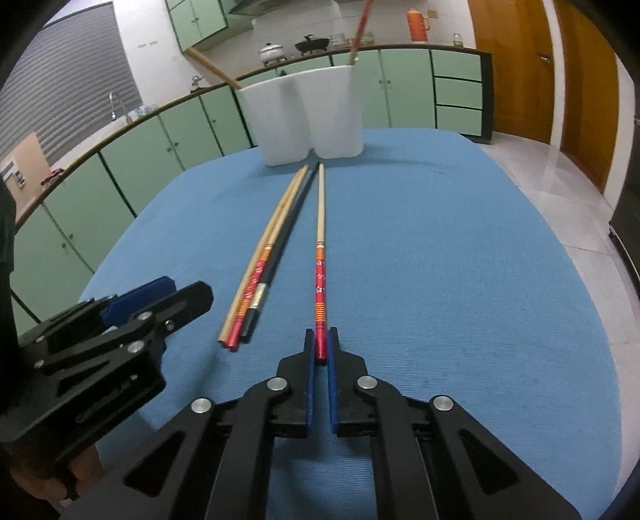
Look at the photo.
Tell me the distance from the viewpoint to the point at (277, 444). The depth is 9.5 cm.
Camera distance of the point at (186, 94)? It's about 170.7 cm away.
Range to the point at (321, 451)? 9.0 cm.
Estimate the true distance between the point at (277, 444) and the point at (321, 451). 2.1 cm or so.
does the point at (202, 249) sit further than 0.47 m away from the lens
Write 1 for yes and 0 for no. 0
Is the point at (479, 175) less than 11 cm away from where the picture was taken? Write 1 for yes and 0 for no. 0
